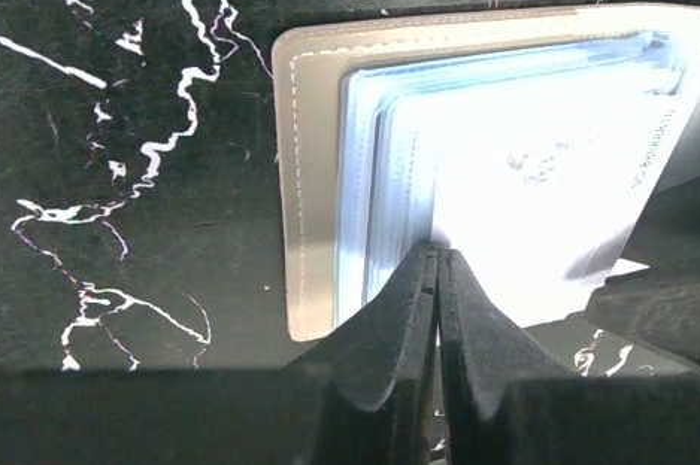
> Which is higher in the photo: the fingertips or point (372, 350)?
the fingertips
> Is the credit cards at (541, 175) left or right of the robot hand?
right
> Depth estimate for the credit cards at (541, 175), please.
14cm
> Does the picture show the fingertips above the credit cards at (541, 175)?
no
